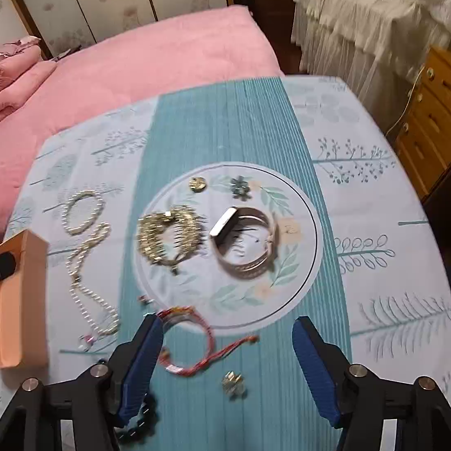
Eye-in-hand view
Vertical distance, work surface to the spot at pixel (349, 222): 0.0 centimeters
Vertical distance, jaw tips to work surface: 9.9 centimeters
